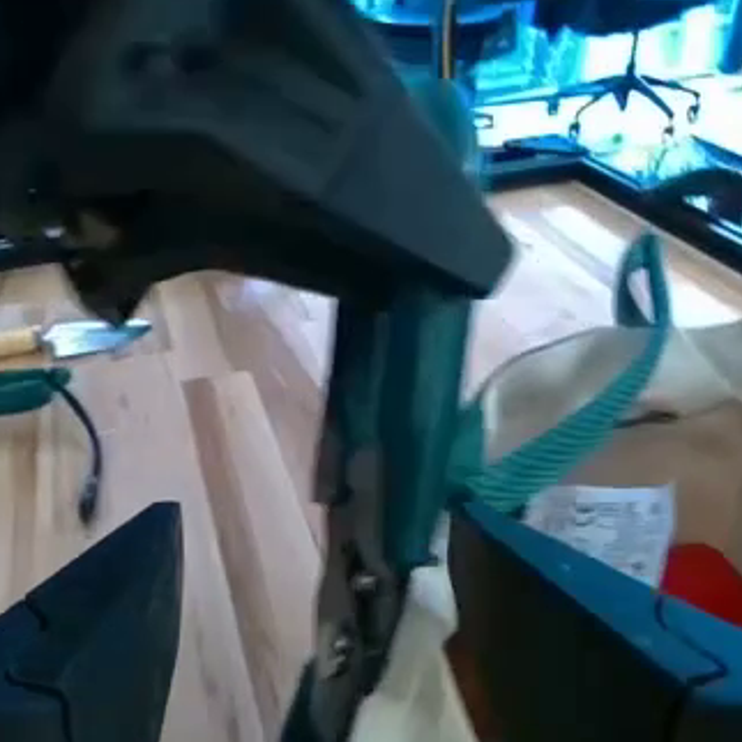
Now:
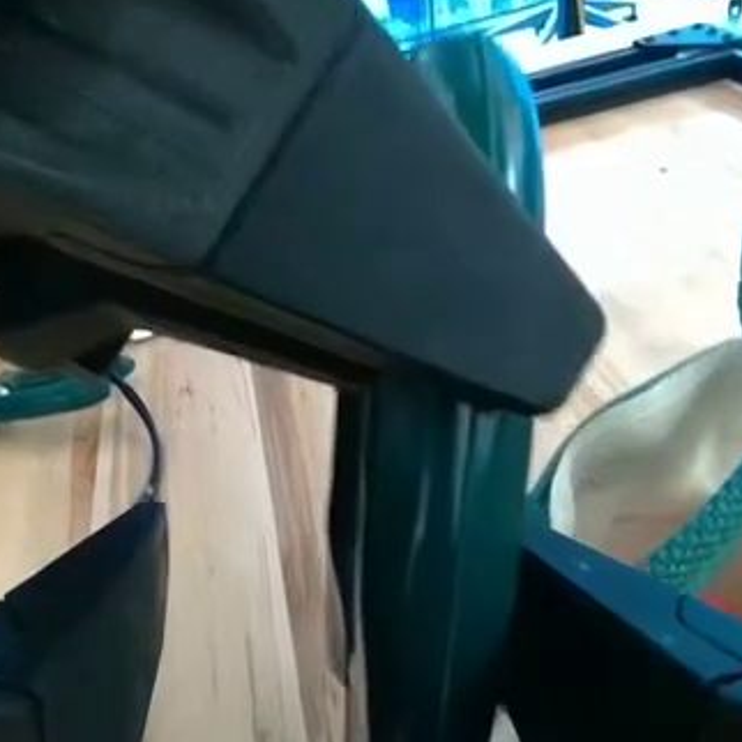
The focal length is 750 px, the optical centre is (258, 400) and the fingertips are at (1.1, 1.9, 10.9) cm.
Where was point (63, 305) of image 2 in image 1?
[178, 240]
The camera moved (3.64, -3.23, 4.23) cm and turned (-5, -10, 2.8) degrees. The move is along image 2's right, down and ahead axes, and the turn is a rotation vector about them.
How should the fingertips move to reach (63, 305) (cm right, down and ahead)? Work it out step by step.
Match in image 1: (178, 240)
Lens distortion: small
Without the rotation = (178, 240) rotated by (5, 10, -2.8) degrees = (299, 172)
Shift in x = 299 - 63 = 236 px
Pixels from centre = 299 - 258 = 41 px
Depth = (focal length × move right - pixels from centre × move ahead) / shift = (750 × 3.64 - 41 × 4.23) / 236 = (2730 - 173.43) / 236 = 2556.57 / 236 = 10.8 cm
Right of the camera = (x - centre x) × depth / focal length = (63 - 258) × 10.8 / 750 = -2.8 cm
Down from the camera = (y - centre y) × depth / focal length = (305 - 400) × 10.8 / 750 = -1.4 cm
Offset = (right, down, depth) - fingertips = (-2.8, -1.4, 10.8) - (1.1, 1.9, 10.9) = (-3.9, -3.3, -0.1) cm
Would closing now pinch that exact spot? no
